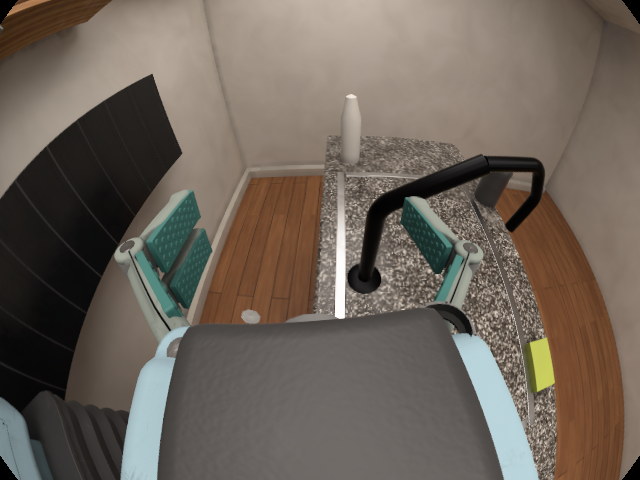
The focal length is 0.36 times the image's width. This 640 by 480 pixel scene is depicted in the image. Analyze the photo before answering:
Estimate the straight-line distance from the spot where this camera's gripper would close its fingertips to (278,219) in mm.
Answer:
1915

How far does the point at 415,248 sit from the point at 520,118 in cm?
243.3

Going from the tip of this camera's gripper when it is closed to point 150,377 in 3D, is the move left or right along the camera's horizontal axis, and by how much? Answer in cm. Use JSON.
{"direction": "left", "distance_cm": 2.5}

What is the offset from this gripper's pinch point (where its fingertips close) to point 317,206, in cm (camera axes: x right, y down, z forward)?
(-1.3, -28.7, 194.7)

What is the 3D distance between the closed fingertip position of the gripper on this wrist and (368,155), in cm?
85.0

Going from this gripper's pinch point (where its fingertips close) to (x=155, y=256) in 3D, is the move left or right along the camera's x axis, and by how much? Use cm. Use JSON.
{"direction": "left", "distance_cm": 5.9}

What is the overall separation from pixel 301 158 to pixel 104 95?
1.905 metres

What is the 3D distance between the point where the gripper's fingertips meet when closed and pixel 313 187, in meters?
2.181

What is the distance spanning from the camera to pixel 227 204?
6.844 feet

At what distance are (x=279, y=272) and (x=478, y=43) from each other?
8.399ft

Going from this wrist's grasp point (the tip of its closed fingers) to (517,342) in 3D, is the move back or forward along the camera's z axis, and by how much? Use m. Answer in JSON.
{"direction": "forward", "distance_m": 0.260}

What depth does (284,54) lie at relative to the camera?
146.3 centimetres

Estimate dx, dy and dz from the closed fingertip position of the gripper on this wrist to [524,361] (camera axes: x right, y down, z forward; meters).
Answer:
(0.510, 0.312, 0.223)

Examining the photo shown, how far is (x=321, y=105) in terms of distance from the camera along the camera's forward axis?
1836 millimetres

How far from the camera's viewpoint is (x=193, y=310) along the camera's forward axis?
55.10 inches

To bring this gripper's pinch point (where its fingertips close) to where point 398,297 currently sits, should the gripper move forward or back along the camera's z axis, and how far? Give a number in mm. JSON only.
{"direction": "forward", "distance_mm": 379}

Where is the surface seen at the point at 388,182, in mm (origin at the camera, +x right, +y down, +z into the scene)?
(240, -201, 773)

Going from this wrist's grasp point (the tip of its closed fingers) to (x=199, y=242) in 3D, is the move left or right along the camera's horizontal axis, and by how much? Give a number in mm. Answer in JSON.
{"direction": "left", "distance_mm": 59}

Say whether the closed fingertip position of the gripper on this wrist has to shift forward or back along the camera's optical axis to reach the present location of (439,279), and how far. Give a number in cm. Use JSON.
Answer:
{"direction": "forward", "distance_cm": 39.8}

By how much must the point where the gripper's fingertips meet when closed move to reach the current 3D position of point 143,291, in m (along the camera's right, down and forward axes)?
(-0.045, 0.031, -0.075)
